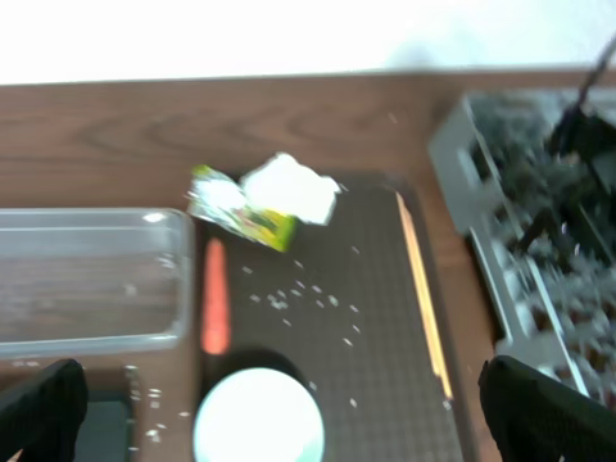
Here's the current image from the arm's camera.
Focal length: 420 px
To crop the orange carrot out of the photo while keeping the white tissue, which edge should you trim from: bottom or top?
bottom
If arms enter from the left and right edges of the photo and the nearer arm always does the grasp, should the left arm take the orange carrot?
yes
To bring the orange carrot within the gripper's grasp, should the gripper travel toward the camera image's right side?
no
